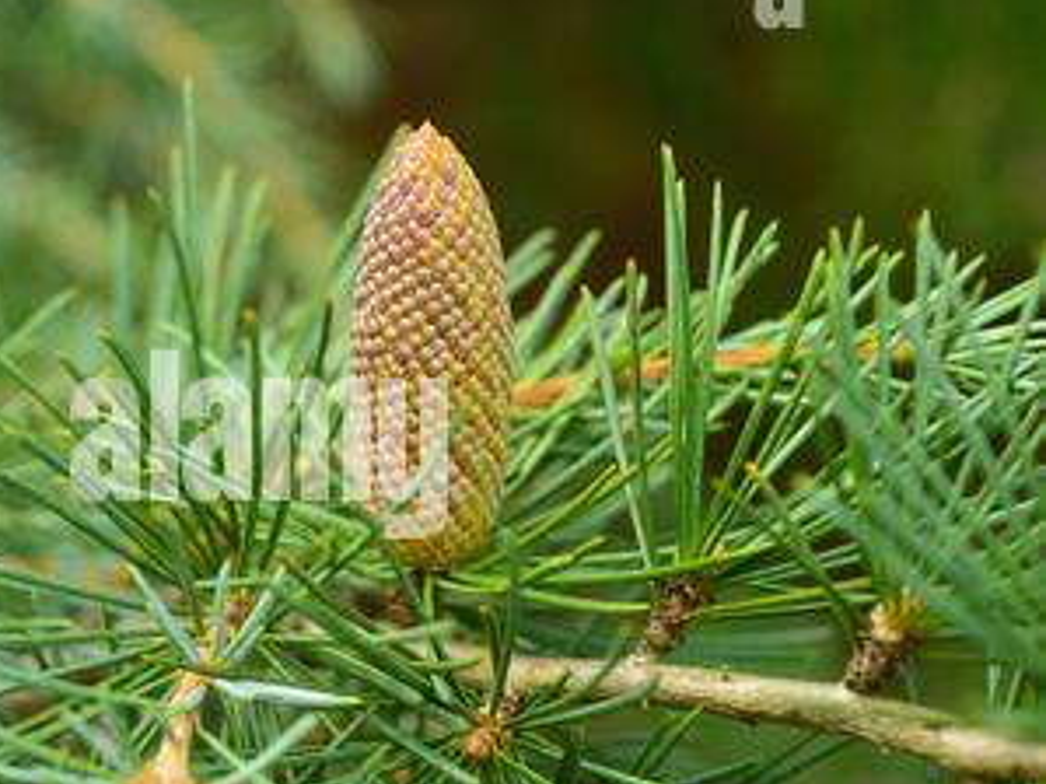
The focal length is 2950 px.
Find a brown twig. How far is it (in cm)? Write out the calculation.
Pixel: (648, 372)
Opposite edges: (512, 393), (897, 348)
Size in the image = √((897 - 512)² + (393 - 348)²) = 388 px
True size ≈ 4.0 cm
Depth = focal length × true size / size in the image = 2950 × 4.0 / 388 = 30.4 cm
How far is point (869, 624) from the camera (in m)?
0.243
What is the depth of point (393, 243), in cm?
25.5
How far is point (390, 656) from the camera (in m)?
0.244
